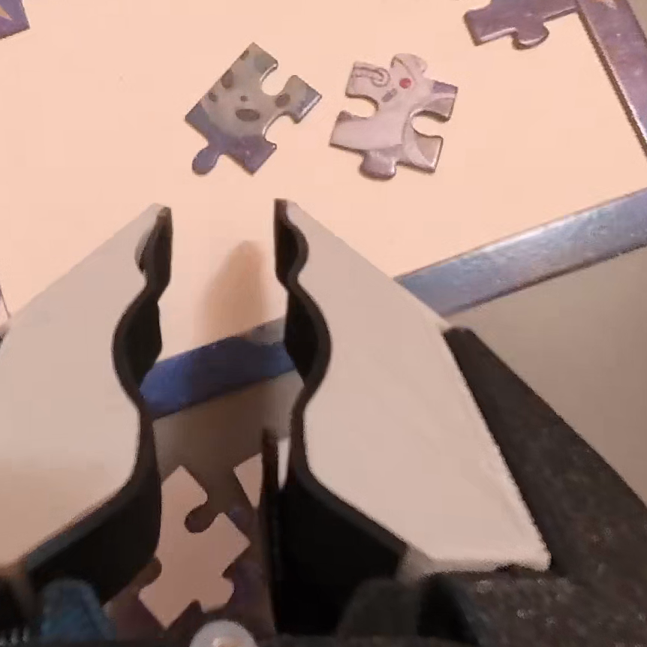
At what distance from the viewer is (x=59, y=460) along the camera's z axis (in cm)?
7.1

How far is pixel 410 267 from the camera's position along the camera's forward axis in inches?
6.94

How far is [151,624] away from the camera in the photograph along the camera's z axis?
0.534 feet

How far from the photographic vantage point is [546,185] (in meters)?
0.18

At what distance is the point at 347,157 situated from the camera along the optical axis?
0.18 m
